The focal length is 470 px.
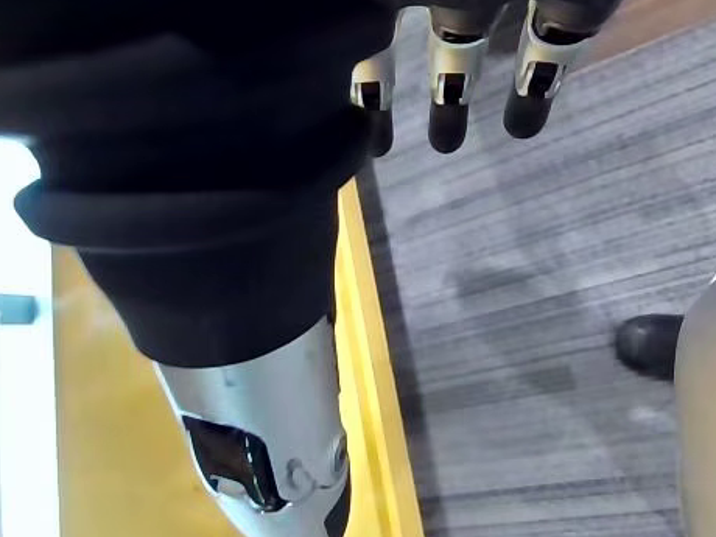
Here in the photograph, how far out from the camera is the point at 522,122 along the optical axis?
0.17 meters

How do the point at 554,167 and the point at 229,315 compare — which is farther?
the point at 554,167

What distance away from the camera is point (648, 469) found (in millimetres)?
527

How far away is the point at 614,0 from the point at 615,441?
592 millimetres

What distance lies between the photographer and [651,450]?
1.730ft

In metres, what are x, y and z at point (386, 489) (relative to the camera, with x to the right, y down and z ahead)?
(0.028, 0.211, 0.457)

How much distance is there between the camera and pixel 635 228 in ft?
1.85

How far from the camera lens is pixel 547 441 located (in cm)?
58.0

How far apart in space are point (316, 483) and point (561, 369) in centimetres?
57.2

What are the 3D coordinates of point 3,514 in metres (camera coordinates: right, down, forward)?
(-0.633, 0.440, 0.876)

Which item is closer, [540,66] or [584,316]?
[540,66]

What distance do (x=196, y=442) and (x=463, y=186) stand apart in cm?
64.9

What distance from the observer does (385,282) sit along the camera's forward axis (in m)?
0.72

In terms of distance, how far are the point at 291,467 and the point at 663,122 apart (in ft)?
2.17

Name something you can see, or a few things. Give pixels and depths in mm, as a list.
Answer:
- grey floor [575, 268]: 590 mm

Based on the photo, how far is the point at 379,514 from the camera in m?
0.46

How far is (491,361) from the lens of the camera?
625 mm

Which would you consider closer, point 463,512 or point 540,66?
point 540,66
